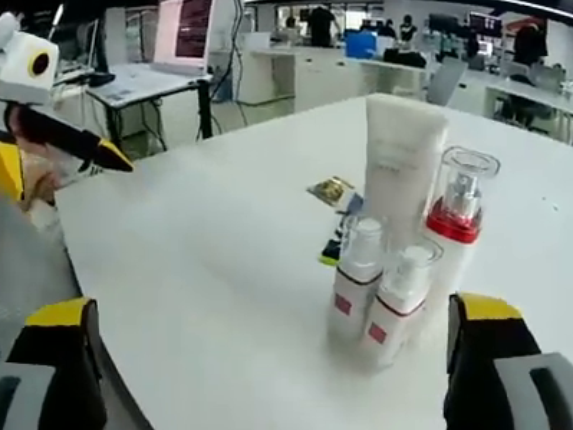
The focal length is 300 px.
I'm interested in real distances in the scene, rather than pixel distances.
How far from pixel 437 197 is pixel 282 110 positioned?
3619 millimetres

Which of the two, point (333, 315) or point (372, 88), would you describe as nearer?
point (333, 315)

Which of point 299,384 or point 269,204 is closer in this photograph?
point 299,384

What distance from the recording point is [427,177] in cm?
18.7

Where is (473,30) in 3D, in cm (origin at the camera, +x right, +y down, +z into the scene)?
(315.0, -284.6, 360.6)

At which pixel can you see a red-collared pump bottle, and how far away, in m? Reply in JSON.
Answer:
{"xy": [454, 217], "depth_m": 0.175}

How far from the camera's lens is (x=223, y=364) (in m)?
0.229

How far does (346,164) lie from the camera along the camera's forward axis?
55.0 centimetres

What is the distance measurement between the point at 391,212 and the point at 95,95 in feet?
2.474

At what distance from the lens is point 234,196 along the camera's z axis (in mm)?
460

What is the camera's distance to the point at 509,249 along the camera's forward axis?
0.327 meters

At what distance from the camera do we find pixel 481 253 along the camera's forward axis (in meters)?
0.328

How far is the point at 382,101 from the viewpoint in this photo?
0.625ft

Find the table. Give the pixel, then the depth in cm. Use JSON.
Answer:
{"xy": [206, 253], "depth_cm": 34.7}

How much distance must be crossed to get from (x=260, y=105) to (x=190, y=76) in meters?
3.231

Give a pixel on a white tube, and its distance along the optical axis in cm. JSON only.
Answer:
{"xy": [399, 167], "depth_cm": 19.7}

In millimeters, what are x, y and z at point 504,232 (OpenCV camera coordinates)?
(314, 38, 357)

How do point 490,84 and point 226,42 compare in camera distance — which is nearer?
point 490,84

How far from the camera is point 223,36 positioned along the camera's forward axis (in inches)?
139.34

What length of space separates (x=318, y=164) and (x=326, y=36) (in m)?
4.386
